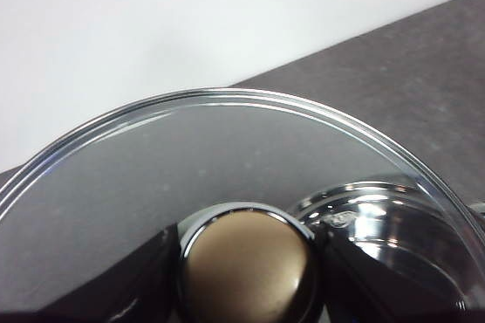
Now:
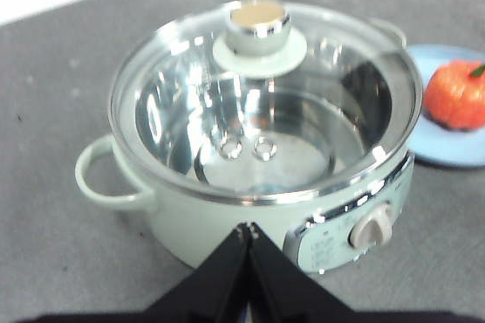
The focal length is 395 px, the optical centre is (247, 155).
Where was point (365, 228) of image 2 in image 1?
out of view
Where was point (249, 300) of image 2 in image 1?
on the gripper
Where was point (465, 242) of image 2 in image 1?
out of view
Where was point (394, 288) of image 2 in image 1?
out of view
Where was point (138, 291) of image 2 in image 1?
out of view
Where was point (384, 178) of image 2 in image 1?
out of view
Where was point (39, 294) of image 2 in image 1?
out of view
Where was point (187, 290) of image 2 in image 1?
on the gripper
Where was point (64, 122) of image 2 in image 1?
hidden
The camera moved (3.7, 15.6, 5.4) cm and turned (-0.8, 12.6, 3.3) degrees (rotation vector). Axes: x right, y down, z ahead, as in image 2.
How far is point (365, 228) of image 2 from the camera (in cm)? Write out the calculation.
In image 1: out of view, so can't triangulate
Depth by eye ≈ 27.0 cm
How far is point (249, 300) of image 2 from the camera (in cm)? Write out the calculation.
In image 1: it moves with the camera, so can't triangulate
Depth by eye ≈ 11.7 cm
